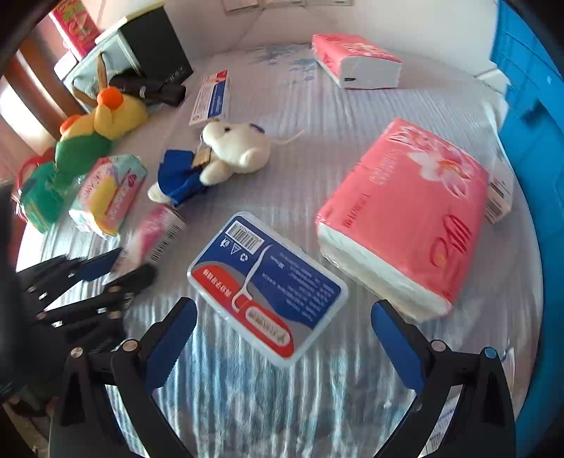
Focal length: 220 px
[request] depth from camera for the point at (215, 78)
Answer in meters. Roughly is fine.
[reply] It's 0.23 m away.
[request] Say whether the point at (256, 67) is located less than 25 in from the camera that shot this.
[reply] Yes.
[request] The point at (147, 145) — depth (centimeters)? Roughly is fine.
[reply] 23 cm, roughly.
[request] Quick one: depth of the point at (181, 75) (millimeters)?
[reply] I'd estimate 275 mm.
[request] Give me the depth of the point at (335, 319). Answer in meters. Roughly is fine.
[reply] 0.12 m or so.
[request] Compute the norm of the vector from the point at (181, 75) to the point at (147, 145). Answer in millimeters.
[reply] About 172 mm, straight-line.
